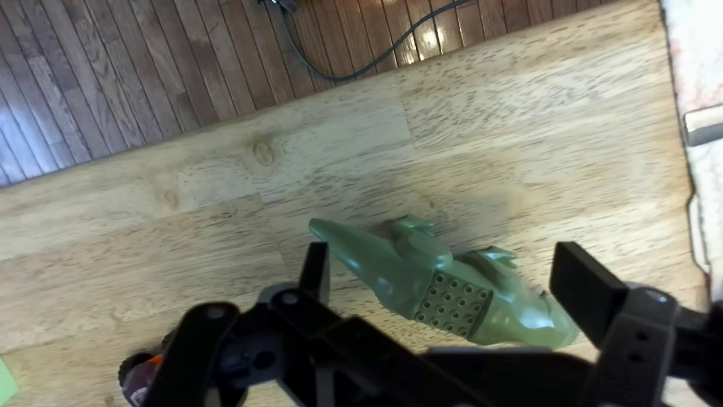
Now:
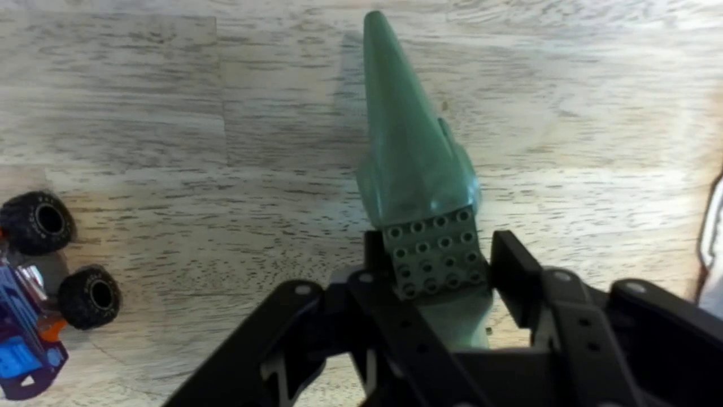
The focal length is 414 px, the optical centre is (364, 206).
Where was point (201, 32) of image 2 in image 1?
[252, 203]
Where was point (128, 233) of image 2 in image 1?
hidden
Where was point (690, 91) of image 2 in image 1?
[634, 140]
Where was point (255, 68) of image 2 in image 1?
[292, 215]
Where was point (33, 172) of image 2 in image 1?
[173, 313]
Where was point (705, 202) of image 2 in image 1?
[685, 220]
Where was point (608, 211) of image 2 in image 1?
[595, 248]
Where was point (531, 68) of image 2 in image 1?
[490, 161]
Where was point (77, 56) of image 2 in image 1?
[183, 238]
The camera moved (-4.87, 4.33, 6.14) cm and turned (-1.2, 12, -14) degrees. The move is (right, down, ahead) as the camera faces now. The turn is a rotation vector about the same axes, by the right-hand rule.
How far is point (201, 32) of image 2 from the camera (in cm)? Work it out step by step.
Same point in image 1: (252, 203)
Lens distortion: small
With the camera's turn undone = (252, 203) rotated by (1.2, -12, 14) degrees = (158, 153)
Shift in y = 153 − 32 = 121 px
Pixels from centre = 153 − 206 = -53 px
Depth = (focal length × move down − pixels from centre × move ahead) / shift = (414 × 4.33 − (-53) × 6.14) / 121 = (1792.62 − (-325.42)) / 121 = 2118.04 / 121 = 17.5 cm
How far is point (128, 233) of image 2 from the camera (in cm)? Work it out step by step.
Same point in image 1: hidden, so can't triangulate
Estimated depth ≈ 20.0 cm
